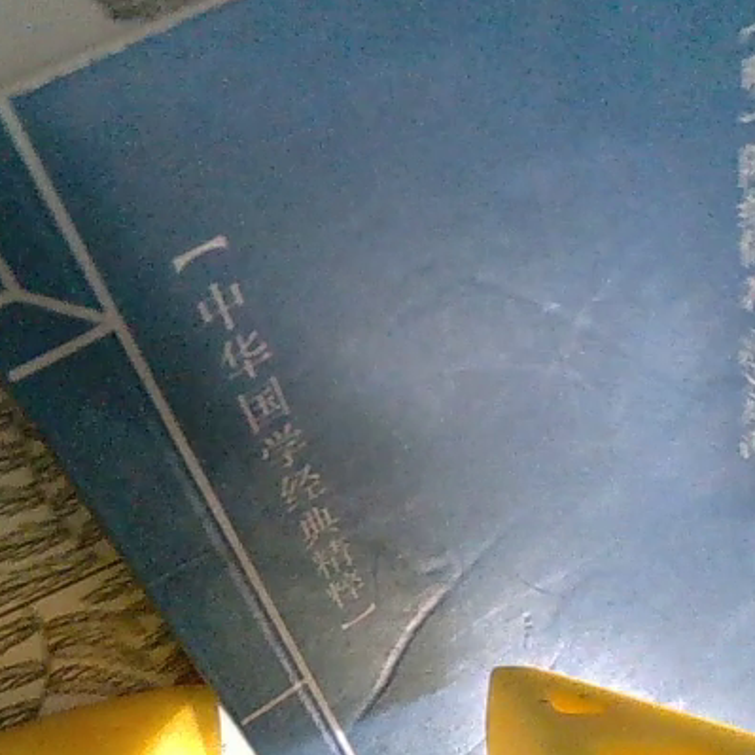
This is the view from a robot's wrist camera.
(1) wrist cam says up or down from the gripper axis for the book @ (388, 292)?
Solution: Up.
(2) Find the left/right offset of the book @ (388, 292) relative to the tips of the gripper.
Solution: Right 0.3 cm.
